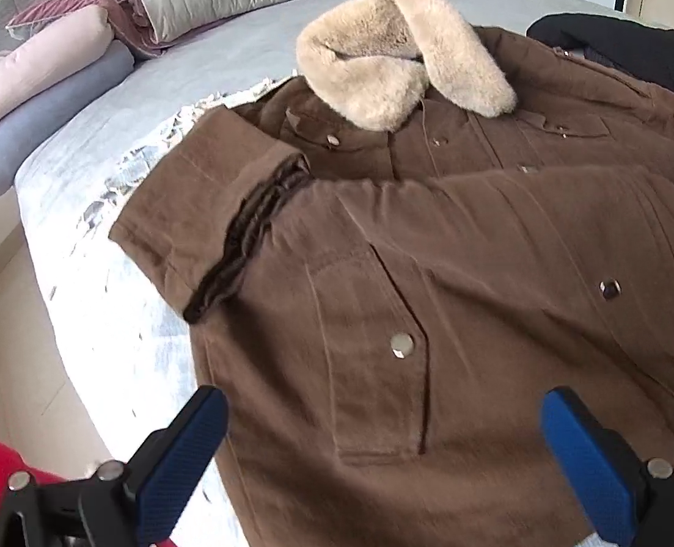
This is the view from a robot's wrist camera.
Guess how far the spot at pixel (277,344) is from the lens. [centimetres]
approximately 23.3 centimeters

Point to a large brown jacket, then give the depth in centimetres. Don't guess: give 'missing' if it isn't shown.
(459,279), 21.5 centimeters

Do you see a bed anywhere?
yes

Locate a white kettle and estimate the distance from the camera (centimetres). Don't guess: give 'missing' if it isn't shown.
missing

Where in the image can you see a cream fur collar? Don't guess: give 'missing' if it isn't shown.
(398,60)

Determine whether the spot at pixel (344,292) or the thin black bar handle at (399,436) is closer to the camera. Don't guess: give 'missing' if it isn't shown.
missing

Going by depth from the camera, is the spot at pixel (672,480) the nearer one relative to the spot at pixel (616,116)?
yes

